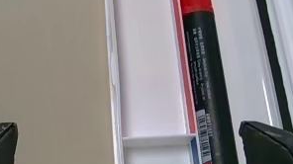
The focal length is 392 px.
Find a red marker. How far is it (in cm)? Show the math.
Position in the image: (206, 78)
Opposite edges: (191, 82), (224, 77)
Size in the image = √((224 - 191)² + (82 - 77)²) = 33 px
Real size ≈ 1.7 cm
Depth = focal length · real size / size in the image = 392 · 1.7 / 33 = 20.2 cm
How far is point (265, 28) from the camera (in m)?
0.210
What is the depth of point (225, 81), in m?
0.196
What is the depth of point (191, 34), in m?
0.202
